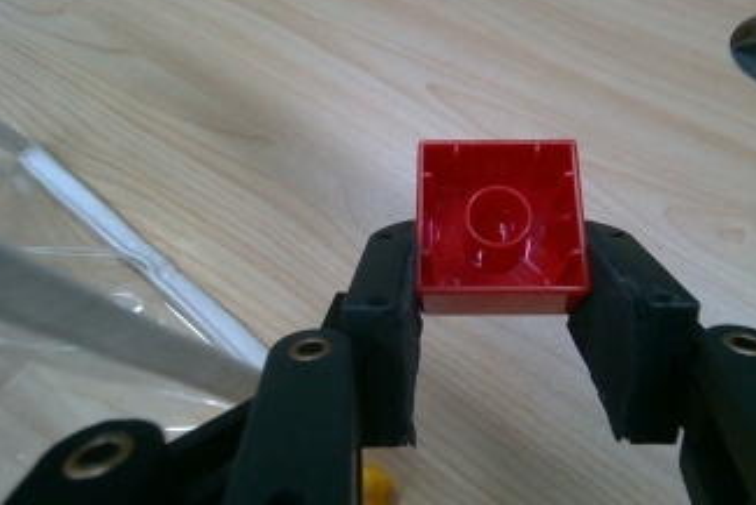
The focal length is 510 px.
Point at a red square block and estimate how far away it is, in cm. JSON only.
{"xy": [498, 219], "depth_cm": 10.2}
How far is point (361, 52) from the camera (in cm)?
24.3
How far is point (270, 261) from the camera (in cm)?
19.2
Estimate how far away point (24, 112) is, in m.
0.249
